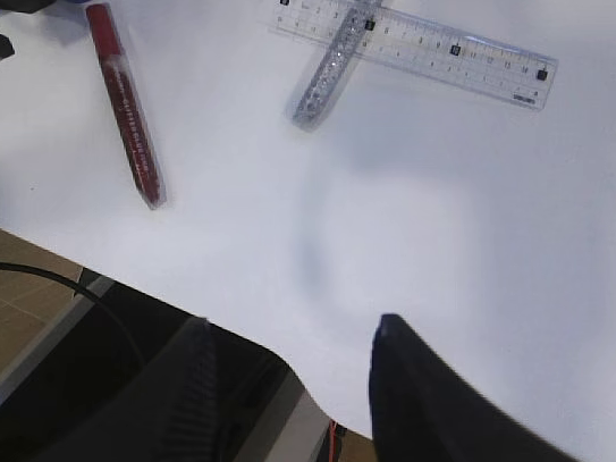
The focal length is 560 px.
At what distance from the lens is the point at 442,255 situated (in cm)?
33.3

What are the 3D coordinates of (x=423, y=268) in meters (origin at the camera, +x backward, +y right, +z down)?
(-0.335, 0.069, 0.022)

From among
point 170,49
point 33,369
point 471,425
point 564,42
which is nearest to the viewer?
point 471,425

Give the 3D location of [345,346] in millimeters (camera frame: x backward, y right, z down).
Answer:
(-346, 23, 71)

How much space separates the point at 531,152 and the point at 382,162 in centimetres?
8.3

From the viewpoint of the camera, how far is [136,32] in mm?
350

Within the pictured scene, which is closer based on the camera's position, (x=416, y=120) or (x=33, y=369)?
(x=416, y=120)

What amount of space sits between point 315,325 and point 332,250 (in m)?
0.048

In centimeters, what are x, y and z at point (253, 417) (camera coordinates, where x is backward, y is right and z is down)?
(-78.9, -7.7, 26.0)

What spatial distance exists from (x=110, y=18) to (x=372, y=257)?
0.725ft

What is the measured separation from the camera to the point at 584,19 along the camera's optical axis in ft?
1.021

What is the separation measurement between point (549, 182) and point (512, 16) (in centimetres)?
9.6

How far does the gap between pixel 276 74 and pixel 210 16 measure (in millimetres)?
55

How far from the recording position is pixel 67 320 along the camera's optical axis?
65.4cm

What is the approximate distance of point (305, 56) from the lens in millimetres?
335

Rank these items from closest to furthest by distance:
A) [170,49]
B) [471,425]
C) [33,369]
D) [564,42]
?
[471,425], [564,42], [170,49], [33,369]

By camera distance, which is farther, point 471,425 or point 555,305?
point 555,305

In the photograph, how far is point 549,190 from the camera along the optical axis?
0.321m

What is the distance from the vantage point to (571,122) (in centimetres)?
31.7

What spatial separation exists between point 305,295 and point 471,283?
3.90 inches

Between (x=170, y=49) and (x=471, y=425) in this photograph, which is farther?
(x=170, y=49)

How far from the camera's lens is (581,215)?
32.0 cm

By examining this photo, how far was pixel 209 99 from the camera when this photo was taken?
346mm
